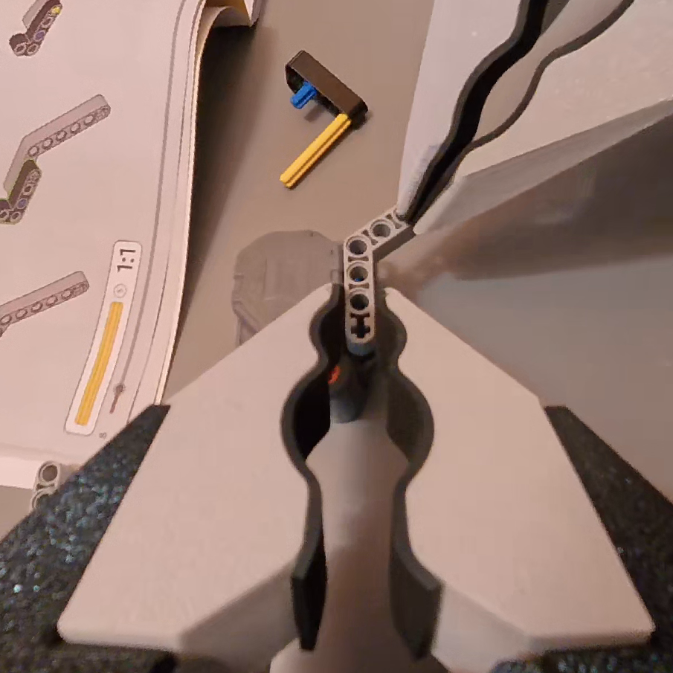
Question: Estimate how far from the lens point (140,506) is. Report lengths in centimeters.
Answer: Close to 7.9 centimetres.

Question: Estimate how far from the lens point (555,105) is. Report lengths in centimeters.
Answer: Close to 12.3 centimetres.

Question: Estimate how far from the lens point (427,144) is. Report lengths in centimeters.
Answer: Close to 14.0 centimetres.

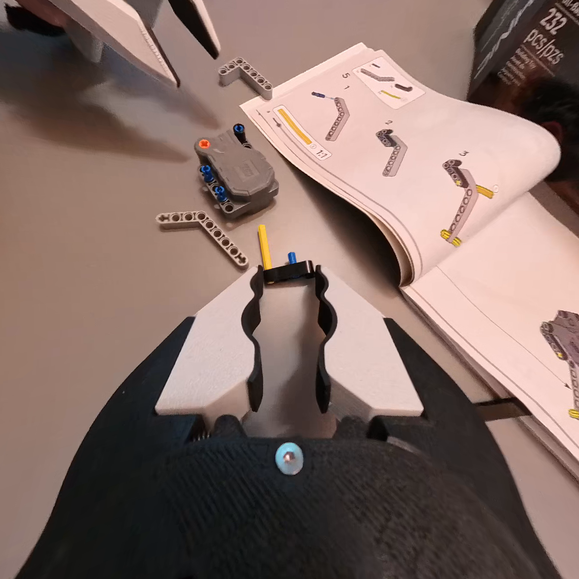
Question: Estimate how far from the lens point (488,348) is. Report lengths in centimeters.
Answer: Close to 14.6 centimetres.

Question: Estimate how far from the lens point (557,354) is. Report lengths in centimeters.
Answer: Close to 14.9 centimetres.

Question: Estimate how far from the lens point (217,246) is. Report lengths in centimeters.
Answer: Close to 15.9 centimetres.

